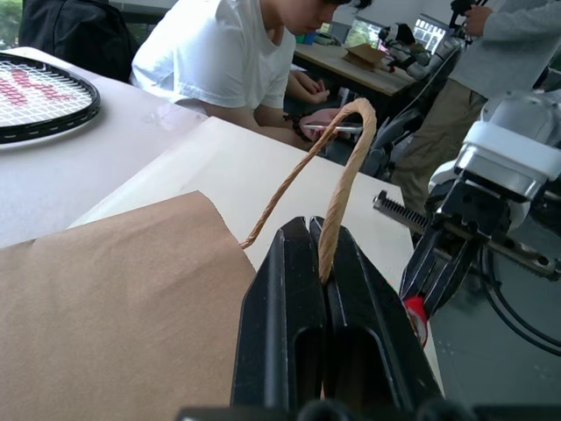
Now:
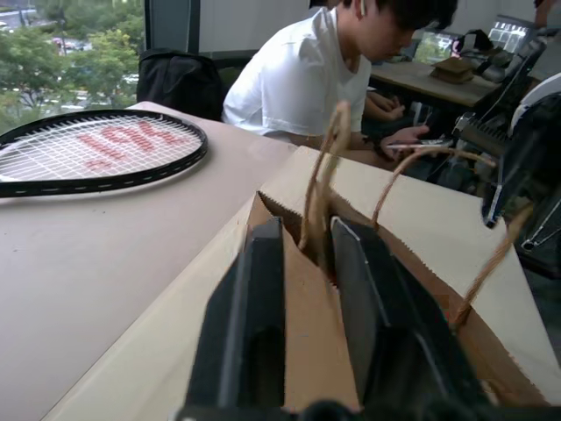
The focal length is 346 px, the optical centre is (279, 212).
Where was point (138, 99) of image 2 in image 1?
[20, 44]
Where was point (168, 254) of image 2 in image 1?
[23, 230]
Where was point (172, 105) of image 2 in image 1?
[64, 56]
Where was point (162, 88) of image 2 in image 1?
[53, 34]
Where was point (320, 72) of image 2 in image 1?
[239, 39]
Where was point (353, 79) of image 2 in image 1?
[276, 52]
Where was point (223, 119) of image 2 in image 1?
[131, 81]
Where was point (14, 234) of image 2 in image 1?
out of view
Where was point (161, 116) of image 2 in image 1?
[44, 65]
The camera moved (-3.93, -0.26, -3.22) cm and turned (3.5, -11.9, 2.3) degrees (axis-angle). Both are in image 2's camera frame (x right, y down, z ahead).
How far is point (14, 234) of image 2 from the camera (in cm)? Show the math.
Same point in image 1: out of view, so can't triangulate
Estimated depth ≈ 35.5 cm
